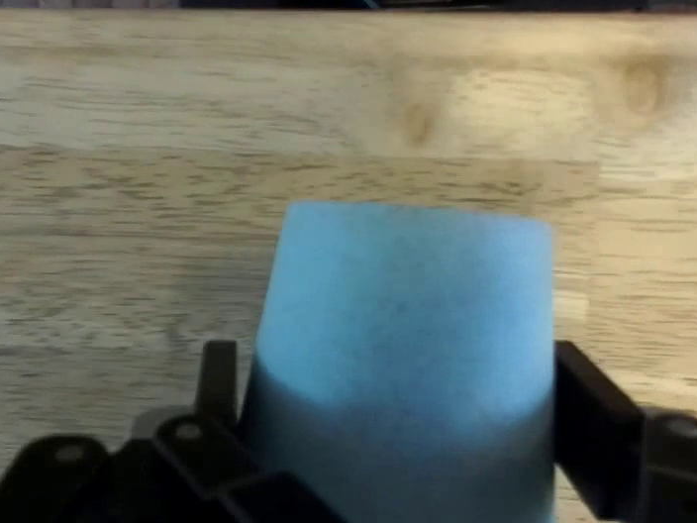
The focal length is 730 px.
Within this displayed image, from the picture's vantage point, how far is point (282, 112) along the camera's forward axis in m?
0.225

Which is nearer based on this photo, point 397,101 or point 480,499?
point 480,499

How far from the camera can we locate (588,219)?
23.3cm

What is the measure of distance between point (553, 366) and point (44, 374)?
15.8cm

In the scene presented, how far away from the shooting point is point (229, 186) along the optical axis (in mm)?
226

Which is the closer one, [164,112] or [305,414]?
[305,414]

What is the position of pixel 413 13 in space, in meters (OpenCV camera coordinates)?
(0.019, -0.075, 0.229)

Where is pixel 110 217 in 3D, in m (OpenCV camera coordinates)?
(-0.075, -0.014, 0.223)

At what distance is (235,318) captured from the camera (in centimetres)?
22.9

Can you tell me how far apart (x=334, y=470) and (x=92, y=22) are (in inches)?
6.43

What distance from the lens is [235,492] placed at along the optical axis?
94mm

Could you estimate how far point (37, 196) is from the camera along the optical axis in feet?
0.725

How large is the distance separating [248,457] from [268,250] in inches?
4.83

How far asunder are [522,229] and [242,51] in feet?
0.386

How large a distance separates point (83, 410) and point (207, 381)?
110 mm

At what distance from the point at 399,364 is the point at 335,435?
0.058 ft

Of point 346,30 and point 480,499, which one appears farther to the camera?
point 346,30

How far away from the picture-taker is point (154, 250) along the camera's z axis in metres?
0.225

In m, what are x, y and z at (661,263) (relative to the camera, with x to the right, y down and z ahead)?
(0.094, 0.001, 0.235)

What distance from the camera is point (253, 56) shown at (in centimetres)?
22.4

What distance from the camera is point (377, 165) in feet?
0.750
